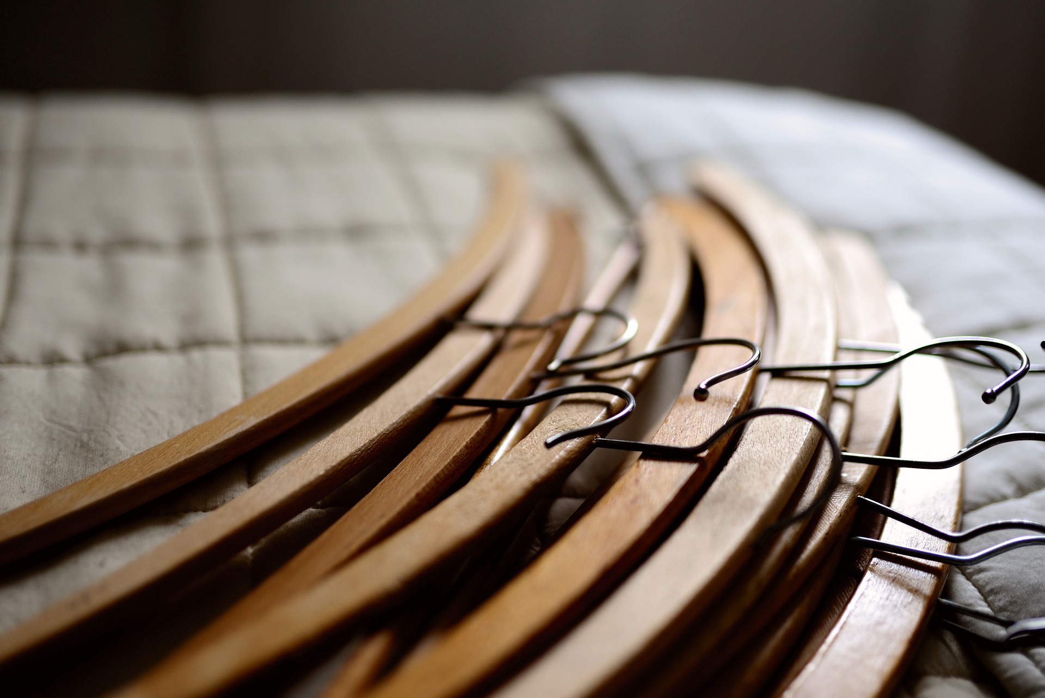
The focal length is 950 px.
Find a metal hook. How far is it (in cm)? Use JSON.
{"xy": [919, 349], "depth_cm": 34.1}
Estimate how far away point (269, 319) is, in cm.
44.6
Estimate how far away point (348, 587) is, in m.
0.276
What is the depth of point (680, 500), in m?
0.305
